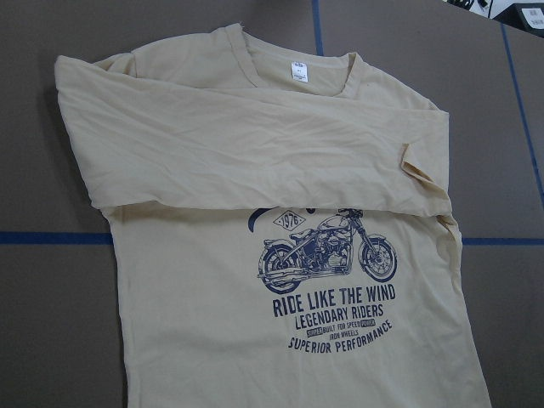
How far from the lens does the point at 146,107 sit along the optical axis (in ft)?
1.266

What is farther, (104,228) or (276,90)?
(276,90)

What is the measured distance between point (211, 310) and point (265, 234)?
0.306 ft

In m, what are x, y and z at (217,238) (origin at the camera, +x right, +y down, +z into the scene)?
(-0.053, 0.031, 0.378)

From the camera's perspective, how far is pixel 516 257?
56.4 cm

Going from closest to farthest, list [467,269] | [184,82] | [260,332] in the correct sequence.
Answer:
[260,332], [184,82], [467,269]

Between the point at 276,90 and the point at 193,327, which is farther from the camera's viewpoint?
the point at 276,90

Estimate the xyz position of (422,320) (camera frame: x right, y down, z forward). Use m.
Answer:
(0.175, 0.134, 0.461)

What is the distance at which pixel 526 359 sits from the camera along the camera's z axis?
52.0 centimetres

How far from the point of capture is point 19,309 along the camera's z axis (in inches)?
11.80

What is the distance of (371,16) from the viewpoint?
0.563m

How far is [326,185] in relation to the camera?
0.446 metres

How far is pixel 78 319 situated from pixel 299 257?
210 millimetres

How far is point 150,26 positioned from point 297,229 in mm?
261

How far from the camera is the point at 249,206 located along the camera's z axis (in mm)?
397

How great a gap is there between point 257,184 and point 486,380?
0.371 meters

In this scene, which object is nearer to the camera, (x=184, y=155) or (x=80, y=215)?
(x=80, y=215)

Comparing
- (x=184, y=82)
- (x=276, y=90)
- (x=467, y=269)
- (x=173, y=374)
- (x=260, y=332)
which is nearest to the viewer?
(x=173, y=374)

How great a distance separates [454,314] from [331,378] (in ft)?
0.629

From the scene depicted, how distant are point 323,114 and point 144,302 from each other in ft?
0.963

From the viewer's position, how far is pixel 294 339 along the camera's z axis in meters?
0.382

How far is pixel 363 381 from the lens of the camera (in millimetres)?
405

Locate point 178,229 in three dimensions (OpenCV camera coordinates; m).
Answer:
(-0.087, 0.021, 0.366)
